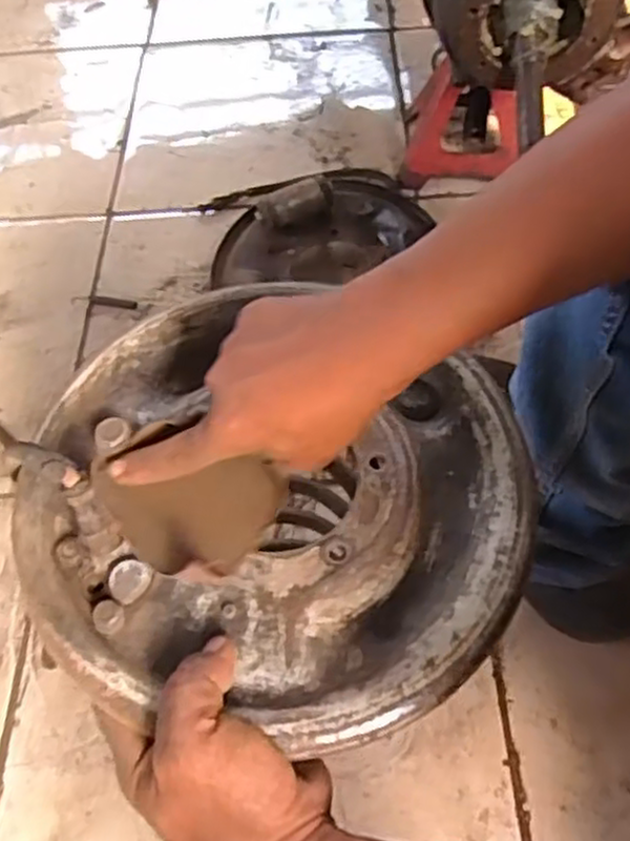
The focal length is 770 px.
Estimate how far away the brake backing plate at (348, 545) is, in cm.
41.2
